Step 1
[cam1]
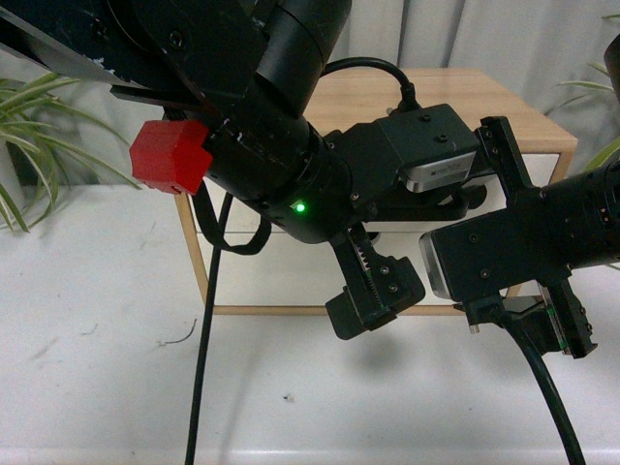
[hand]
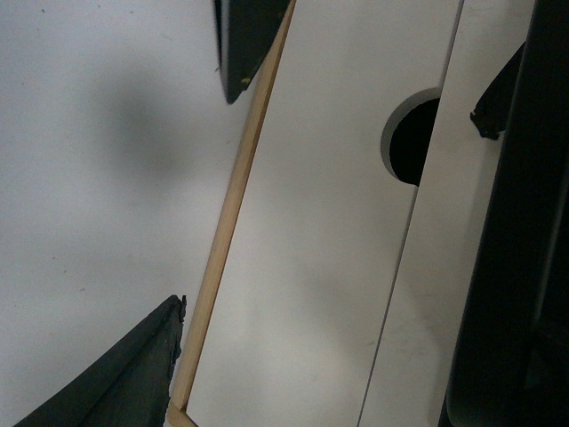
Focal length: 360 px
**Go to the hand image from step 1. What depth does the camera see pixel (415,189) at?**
That's 13.5 centimetres.

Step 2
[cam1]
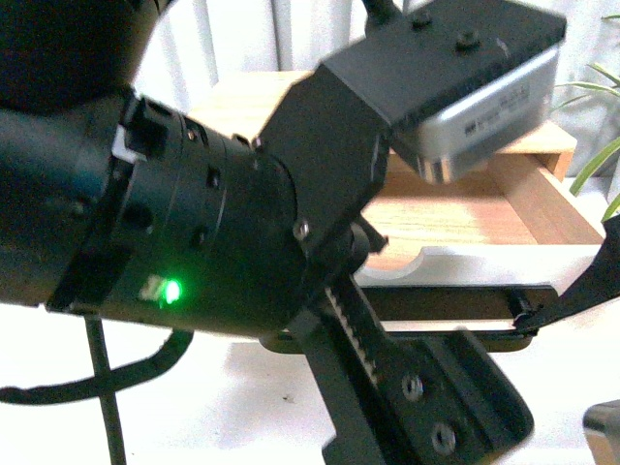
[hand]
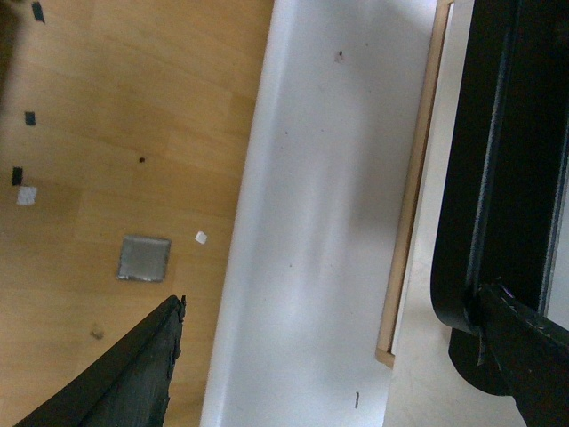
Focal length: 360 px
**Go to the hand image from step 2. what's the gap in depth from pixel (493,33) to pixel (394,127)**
That's about 22.8 centimetres.

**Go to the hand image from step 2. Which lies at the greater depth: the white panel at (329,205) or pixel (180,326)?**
My answer is the white panel at (329,205).

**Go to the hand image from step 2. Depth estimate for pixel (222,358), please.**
Around 26.0 centimetres.

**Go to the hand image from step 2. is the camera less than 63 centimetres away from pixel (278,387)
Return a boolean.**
True

